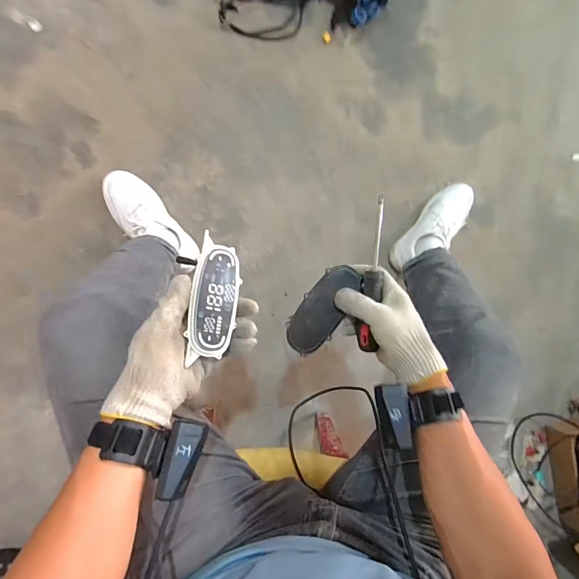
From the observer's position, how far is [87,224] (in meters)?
0.858

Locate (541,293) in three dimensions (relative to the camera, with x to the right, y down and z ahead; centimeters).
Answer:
(62.9, 0.8, 88.3)

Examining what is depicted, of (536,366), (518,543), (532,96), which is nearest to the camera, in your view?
(518,543)

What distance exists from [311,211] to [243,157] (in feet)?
0.653

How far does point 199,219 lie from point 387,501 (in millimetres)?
692

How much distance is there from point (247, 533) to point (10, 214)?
2.706ft

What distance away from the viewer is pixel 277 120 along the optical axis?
865 millimetres

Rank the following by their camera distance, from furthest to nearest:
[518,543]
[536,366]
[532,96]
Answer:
1. [536,366]
2. [532,96]
3. [518,543]

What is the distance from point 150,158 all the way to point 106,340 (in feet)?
1.909

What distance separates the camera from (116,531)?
0.331 metres

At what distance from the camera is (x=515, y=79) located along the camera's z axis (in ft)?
2.730

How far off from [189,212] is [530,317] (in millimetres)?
877

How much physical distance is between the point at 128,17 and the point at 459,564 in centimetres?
113.4

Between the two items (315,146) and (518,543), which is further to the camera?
(315,146)

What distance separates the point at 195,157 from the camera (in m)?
0.868

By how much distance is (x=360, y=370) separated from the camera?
2.846 ft

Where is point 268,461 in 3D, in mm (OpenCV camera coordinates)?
(-29, 260, 572)

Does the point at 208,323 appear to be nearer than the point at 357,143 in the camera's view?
Yes

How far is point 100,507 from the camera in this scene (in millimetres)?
324

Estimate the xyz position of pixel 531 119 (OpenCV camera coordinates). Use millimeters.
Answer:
(564, -396, 823)

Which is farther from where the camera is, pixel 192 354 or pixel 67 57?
pixel 67 57

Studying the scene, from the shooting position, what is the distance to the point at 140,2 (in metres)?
0.849

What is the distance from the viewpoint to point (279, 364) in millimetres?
889
